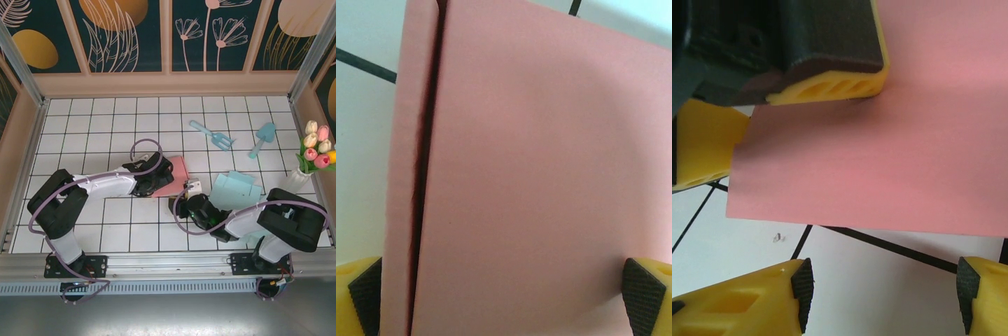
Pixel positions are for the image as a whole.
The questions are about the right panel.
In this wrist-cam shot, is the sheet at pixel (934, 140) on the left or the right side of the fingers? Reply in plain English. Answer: Looks like right.
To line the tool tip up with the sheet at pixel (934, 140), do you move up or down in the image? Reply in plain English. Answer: Shift up, then it points at the sheet at pixel (934, 140).
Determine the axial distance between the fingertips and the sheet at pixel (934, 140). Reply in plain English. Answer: 2.9 centimetres along the approach axis.
